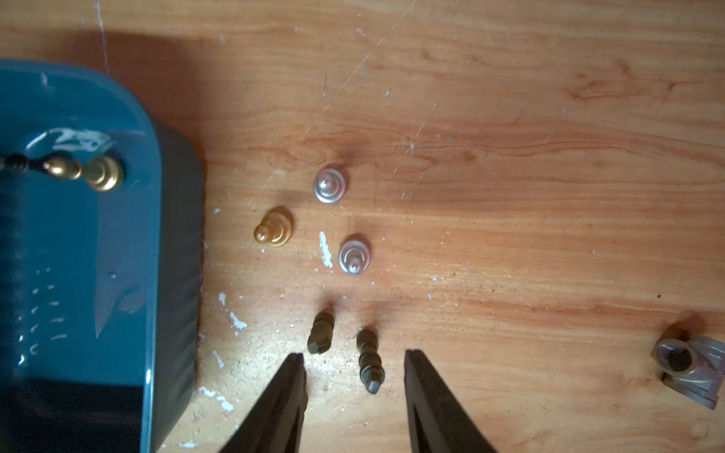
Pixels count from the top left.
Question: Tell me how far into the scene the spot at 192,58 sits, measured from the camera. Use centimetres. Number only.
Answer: 19.9

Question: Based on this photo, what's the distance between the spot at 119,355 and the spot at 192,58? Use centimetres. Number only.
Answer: 22.9

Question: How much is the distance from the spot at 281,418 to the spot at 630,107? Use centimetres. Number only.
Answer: 31.2

